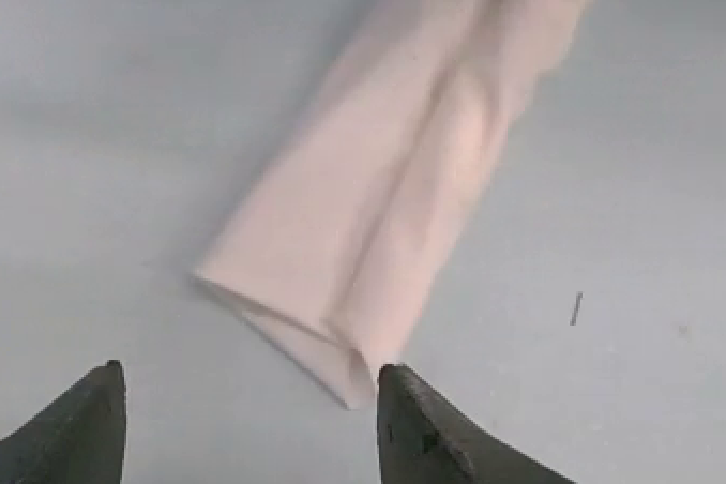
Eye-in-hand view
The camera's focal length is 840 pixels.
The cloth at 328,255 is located 11 cm from the end effector's fingertips.
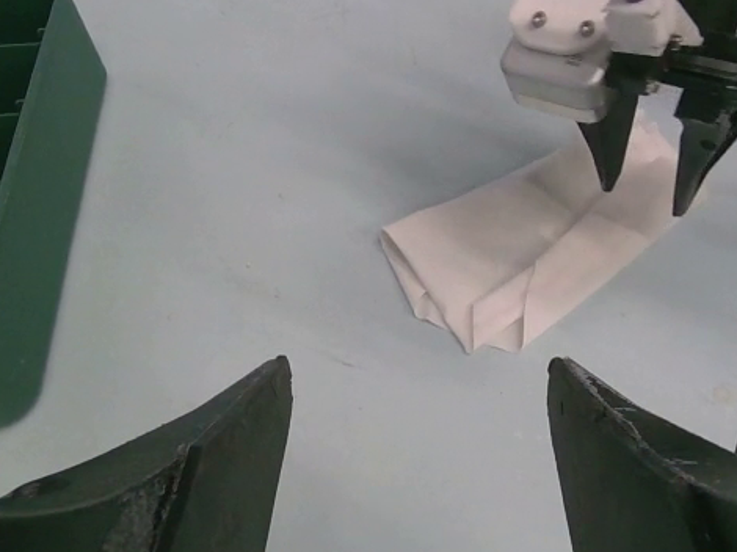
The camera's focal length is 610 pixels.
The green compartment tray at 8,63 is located 41 cm from the end effector's fingertips.
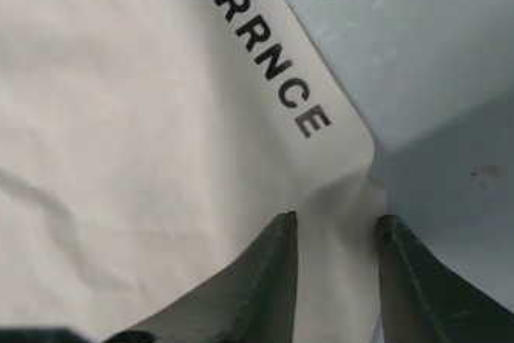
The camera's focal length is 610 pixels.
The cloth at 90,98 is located 8 cm from the end effector's fingertips.
